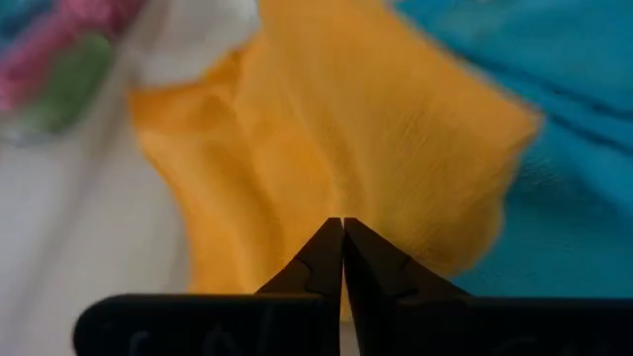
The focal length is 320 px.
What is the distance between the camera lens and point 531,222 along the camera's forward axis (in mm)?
112

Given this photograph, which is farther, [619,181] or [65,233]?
[65,233]

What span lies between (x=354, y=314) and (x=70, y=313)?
20.3 centimetres

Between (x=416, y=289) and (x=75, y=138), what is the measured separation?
351mm

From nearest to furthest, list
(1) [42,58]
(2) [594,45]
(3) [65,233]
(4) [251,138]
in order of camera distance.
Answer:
1. (2) [594,45]
2. (4) [251,138]
3. (3) [65,233]
4. (1) [42,58]

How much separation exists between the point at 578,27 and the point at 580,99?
37 mm

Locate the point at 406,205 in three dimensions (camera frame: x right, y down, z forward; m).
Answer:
(0.029, 0.008, 0.107)

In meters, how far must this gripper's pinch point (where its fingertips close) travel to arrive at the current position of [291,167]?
0.051

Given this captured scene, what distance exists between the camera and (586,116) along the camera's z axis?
115 mm

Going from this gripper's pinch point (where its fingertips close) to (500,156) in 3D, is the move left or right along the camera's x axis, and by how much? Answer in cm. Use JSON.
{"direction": "right", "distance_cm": 4.7}

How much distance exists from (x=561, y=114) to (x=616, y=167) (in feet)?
0.084

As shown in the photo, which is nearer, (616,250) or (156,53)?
(616,250)

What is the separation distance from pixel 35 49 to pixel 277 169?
29.1 centimetres

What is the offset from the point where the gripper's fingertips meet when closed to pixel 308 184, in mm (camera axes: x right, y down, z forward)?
(-15, -18, 29)

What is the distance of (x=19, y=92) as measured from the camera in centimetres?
27.4

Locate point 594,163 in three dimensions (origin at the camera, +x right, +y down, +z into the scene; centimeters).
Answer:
(9.5, -0.6, 10.9)

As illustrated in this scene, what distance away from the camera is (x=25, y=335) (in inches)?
8.13

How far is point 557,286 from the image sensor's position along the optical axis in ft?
0.336

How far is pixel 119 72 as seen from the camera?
32.5 centimetres

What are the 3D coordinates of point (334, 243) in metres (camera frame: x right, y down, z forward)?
(0.004, 0.016, 0.084)

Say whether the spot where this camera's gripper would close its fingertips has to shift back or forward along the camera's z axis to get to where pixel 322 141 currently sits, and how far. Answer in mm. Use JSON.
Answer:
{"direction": "forward", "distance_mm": 23}

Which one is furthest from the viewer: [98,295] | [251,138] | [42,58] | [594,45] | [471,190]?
[42,58]

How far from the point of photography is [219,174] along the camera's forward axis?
0.565ft

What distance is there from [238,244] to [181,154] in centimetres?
7.1

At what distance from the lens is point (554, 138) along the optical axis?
116mm

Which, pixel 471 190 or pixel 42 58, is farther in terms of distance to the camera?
pixel 42 58

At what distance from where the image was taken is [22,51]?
279 millimetres
